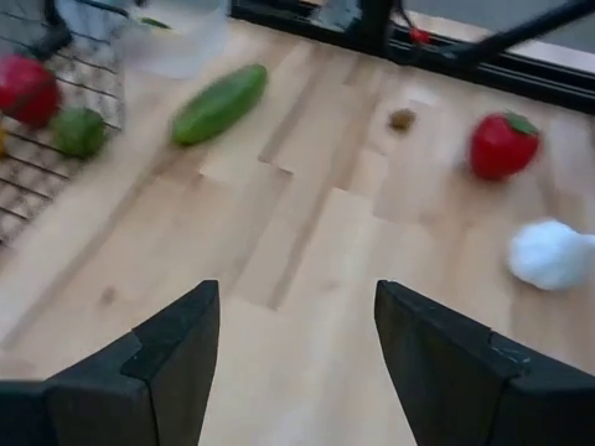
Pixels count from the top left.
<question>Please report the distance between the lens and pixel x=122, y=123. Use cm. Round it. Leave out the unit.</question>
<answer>44</answer>
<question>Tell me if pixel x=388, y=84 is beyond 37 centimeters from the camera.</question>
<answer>Yes.</answer>
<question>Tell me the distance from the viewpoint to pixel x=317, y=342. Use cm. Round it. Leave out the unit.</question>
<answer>31</answer>
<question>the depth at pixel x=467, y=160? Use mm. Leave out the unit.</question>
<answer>447</answer>
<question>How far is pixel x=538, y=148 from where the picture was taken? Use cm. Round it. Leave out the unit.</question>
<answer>41</answer>
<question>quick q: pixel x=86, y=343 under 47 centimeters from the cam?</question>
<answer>Yes.</answer>
